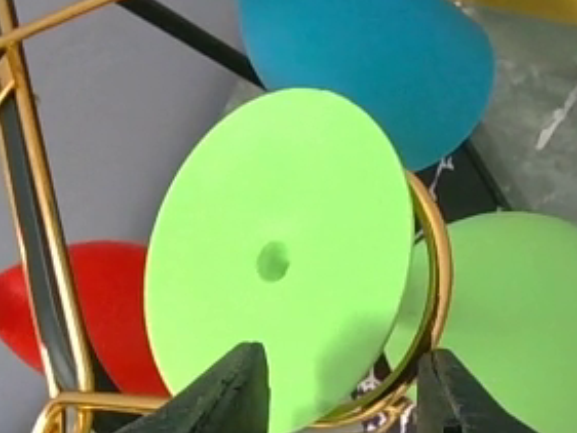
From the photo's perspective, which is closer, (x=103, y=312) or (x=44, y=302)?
(x=44, y=302)

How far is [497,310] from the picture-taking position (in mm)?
222

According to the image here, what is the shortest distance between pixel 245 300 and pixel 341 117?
0.146 feet

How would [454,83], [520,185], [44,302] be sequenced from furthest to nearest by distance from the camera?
[520,185] > [454,83] > [44,302]

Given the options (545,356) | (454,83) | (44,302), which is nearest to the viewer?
(545,356)

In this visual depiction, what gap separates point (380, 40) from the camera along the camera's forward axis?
30.5 centimetres

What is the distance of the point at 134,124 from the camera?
681 millimetres

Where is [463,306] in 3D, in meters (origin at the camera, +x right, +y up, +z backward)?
(0.048, -0.025, -0.219)

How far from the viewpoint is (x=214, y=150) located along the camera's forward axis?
19.1cm

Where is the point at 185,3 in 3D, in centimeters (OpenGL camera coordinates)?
(-8.0, 16.8, -66.0)

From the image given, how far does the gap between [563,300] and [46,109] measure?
49.3 cm

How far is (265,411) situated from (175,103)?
0.57 meters

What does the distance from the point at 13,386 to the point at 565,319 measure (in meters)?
0.61

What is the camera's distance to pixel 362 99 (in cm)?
30.8

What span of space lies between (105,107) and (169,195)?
48.4 cm

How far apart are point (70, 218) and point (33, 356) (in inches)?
12.47

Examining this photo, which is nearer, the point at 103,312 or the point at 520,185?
the point at 103,312

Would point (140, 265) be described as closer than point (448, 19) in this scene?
No

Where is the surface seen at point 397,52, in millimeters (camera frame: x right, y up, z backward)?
(42, 62, -309)

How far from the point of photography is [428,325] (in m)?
0.15

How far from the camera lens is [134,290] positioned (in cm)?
39.0

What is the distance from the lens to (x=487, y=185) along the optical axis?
463mm

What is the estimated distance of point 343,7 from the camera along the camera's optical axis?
0.30 m
